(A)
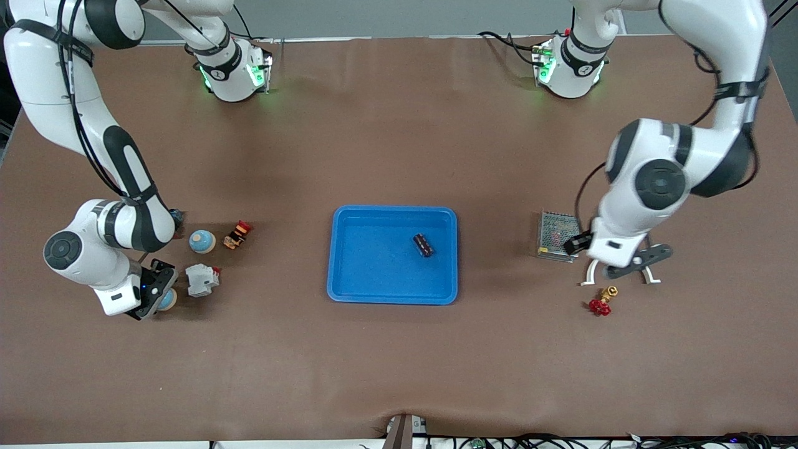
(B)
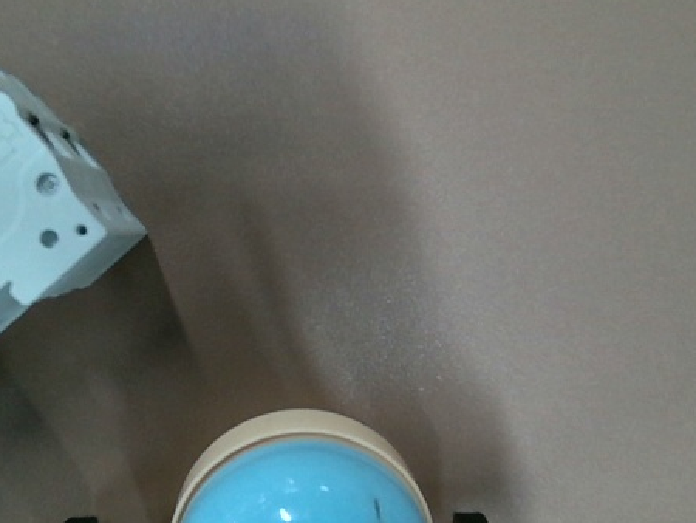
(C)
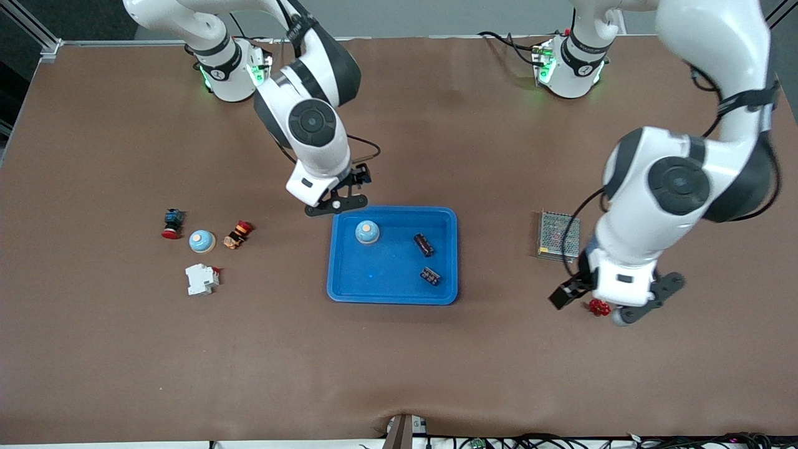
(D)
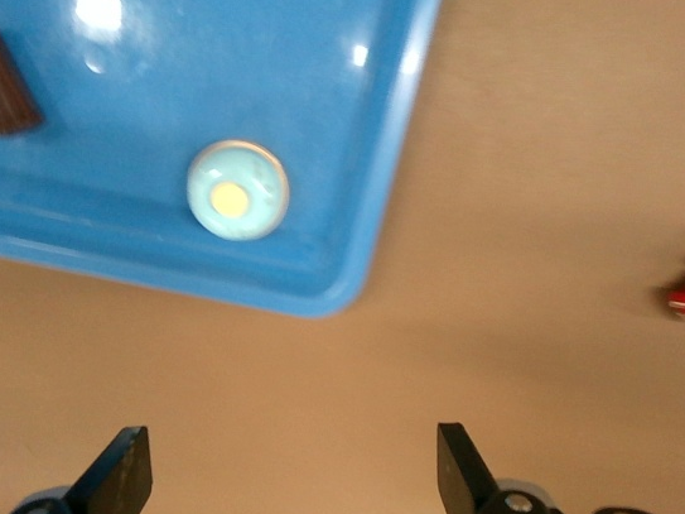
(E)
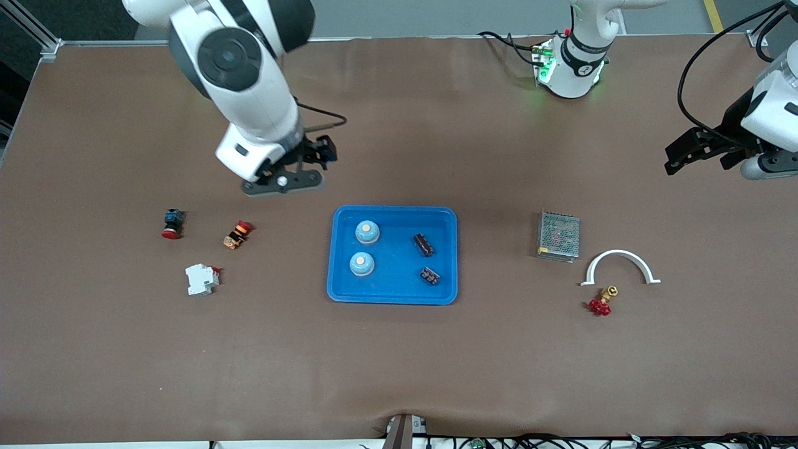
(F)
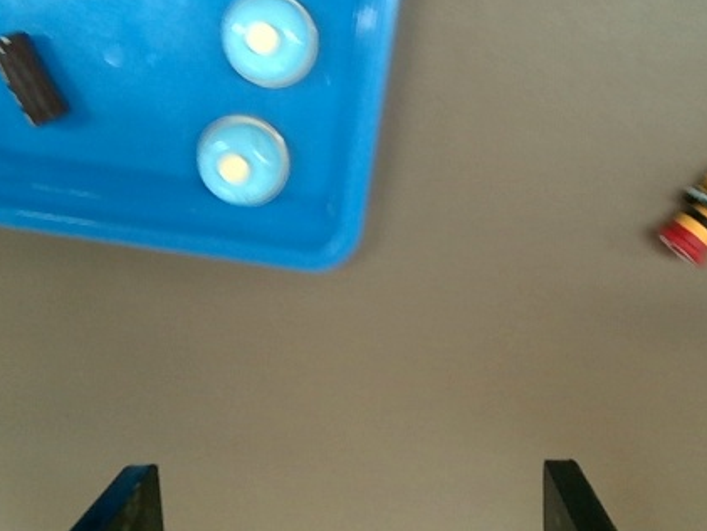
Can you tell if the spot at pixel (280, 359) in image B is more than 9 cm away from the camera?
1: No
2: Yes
2: Yes
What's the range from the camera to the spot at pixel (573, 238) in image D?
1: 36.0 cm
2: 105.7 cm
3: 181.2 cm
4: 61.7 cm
1: 36.0 cm
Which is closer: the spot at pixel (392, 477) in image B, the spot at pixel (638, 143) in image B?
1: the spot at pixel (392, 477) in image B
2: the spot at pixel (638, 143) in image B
1: the spot at pixel (392, 477) in image B
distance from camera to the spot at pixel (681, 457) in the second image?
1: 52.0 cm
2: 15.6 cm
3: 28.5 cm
2: 15.6 cm
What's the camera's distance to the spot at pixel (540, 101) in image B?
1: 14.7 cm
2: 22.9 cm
1: 14.7 cm
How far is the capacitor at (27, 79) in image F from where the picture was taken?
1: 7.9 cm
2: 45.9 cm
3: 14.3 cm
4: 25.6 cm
2: 45.9 cm
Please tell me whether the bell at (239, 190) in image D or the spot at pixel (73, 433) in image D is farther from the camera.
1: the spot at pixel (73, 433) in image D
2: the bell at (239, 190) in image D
1: the spot at pixel (73, 433) in image D
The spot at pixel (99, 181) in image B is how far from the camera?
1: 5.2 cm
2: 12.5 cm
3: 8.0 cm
2: 12.5 cm
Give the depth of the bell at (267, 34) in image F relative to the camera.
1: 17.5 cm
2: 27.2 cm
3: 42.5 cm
3: 42.5 cm
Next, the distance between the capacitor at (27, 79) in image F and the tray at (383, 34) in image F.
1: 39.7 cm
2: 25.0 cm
2: 25.0 cm
